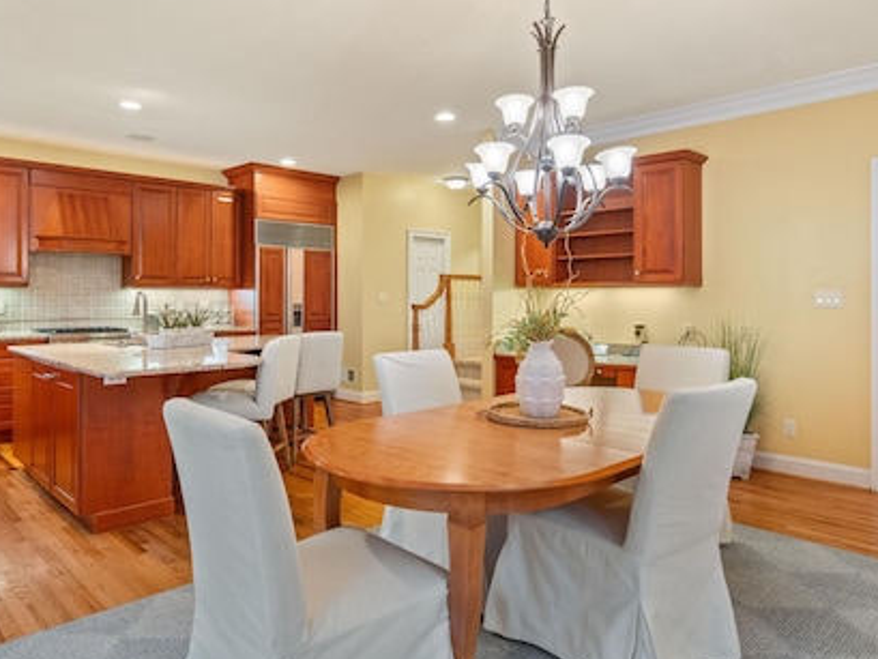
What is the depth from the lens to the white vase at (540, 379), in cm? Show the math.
Opposite edges: (540, 340), (540, 419)
Physical size across the line of sight ≈ 30.1 cm
Size in the image = 419 − 340 = 79 px
Focal length ≈ 640 px
Depth = focal length × physical size ÷ size in the image = 640 × 30.1 ÷ 79 = 243.8 cm
